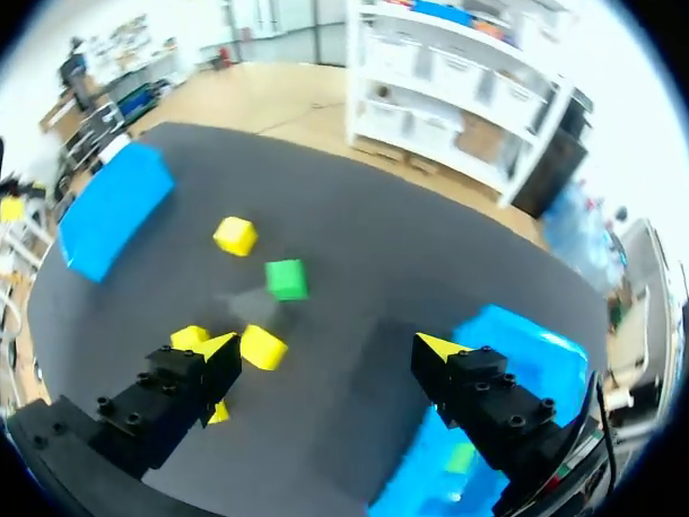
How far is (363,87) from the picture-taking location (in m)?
1.164

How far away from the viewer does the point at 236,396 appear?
7.28 inches

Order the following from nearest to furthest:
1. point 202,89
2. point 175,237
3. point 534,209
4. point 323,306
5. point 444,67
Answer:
1. point 323,306
2. point 175,237
3. point 444,67
4. point 534,209
5. point 202,89

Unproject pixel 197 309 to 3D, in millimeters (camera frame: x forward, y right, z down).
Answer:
(225, -163, 58)

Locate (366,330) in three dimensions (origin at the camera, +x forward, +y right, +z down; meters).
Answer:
(0.225, 0.022, 0.070)

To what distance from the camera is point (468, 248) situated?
275 mm

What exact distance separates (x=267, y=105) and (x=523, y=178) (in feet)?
6.923

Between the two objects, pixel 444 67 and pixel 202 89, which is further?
pixel 202 89

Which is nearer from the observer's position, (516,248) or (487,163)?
(516,248)

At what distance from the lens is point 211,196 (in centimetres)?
30.3

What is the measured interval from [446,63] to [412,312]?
122.4 centimetres

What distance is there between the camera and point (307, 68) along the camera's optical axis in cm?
229.5

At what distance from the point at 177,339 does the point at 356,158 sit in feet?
4.712

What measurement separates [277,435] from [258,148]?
407 millimetres

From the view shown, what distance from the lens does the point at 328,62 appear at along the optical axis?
2.322 metres

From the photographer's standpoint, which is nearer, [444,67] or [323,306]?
[323,306]

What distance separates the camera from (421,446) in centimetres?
15.2

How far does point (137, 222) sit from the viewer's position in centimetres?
26.2

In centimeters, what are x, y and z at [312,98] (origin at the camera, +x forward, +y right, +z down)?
(181.0, -28.1, -145.6)

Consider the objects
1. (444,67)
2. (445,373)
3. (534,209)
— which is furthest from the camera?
(534,209)

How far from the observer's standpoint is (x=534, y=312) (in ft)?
0.770

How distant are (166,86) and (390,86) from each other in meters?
3.935

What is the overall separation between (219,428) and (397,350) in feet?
0.640
